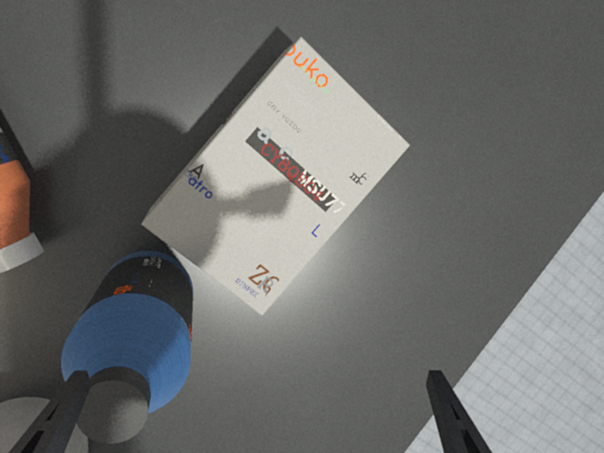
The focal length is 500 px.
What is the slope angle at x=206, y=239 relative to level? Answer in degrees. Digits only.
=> 0
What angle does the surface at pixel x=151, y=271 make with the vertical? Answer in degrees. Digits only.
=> 0
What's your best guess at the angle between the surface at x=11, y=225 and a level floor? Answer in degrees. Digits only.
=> 49
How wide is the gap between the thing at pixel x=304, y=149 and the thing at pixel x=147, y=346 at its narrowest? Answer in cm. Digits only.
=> 2
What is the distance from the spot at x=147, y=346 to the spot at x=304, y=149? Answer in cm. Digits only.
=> 14
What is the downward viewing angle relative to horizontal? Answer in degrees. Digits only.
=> 74
